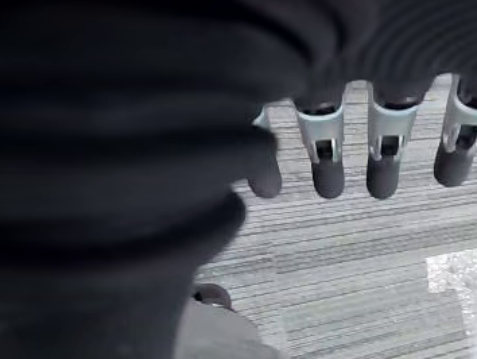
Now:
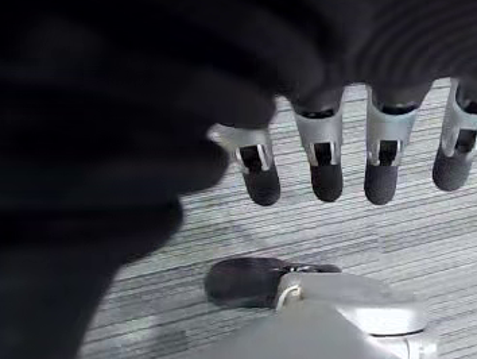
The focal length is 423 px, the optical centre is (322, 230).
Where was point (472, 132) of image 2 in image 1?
on the gripper
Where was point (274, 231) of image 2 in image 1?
hidden
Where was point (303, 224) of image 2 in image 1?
hidden
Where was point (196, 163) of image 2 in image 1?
on the gripper
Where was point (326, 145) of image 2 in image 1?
on the gripper
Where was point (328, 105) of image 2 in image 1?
on the gripper
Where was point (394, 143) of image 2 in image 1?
on the gripper
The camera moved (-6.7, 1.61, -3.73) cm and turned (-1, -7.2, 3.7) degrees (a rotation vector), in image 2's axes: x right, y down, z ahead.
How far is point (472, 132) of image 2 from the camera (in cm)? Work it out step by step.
Match in image 1: it moves with the camera, so can't triangulate
Depth by eye ≈ 14.9 cm
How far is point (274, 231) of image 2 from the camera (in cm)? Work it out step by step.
Match in image 1: hidden, so can't triangulate
Depth by eye ≈ 56.3 cm
